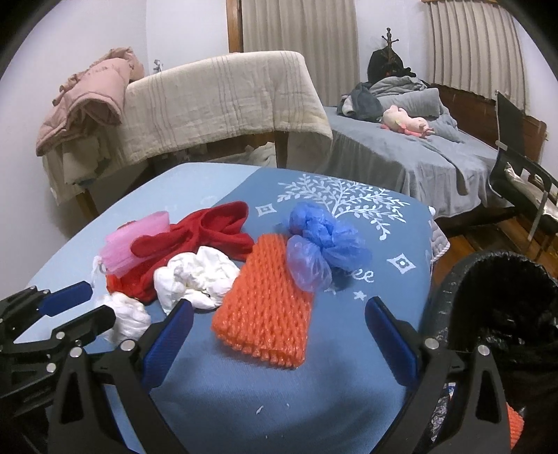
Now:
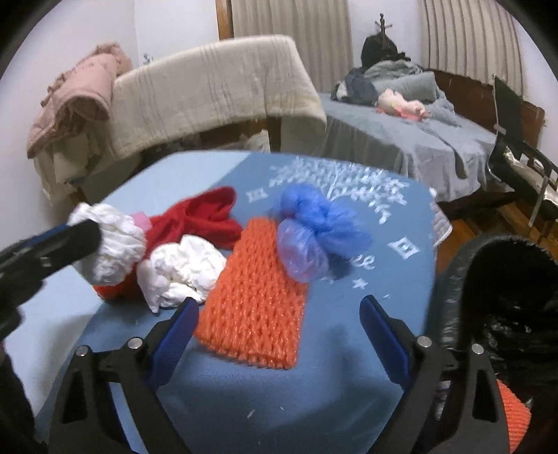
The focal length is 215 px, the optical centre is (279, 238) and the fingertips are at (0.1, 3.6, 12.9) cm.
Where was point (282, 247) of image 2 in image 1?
[291, 260]
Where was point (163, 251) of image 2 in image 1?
[180, 259]
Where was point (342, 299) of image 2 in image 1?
[344, 308]
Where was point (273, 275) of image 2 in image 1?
[282, 283]
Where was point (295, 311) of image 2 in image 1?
[303, 315]
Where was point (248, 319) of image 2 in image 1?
[262, 318]
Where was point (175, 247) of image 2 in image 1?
[192, 256]
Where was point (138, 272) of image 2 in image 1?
[156, 278]
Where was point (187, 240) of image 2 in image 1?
[203, 251]
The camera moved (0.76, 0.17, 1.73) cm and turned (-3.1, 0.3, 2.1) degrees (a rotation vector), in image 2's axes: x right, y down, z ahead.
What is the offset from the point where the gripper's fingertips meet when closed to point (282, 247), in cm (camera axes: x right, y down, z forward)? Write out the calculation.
Match in image 1: (291, 260)
Lens distortion: small
Corrected for the turn = (291, 260) rotated by (3.1, -0.3, -2.1) degrees = (290, 248)
Disparity in x = 290 − 282 = 8 px, too small to triangulate
Depth ≈ 15.5 cm
Right of the camera = (x − centre x) × depth / focal length = (282 − 279) × 15.5 / 215 = 0.2 cm
Down from the camera = (y − centre y) × depth / focal length = (247 − 238) × 15.5 / 215 = 0.6 cm
From the fingertips = (right, down, depth) − fingertips = (0.2, 0.6, 15.5) − (0.1, 3.6, 12.9) = (0.1, -3.0, 2.6) cm
If I closed now, would that point be between the fingertips? no
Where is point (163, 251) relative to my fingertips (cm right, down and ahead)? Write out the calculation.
Match in image 1: (180, 259)
Lens distortion: too large to triangulate
Depth ≈ 15.5 cm
Right of the camera ≈ -9.4 cm
Down from the camera ≈ 1.1 cm
From the fingertips = (right, down, depth) − fingertips = (-9.4, 1.1, 15.5) − (0.1, 3.6, 12.9) = (-9.5, -2.5, 2.6) cm
If I closed now, would that point be between the fingertips? no
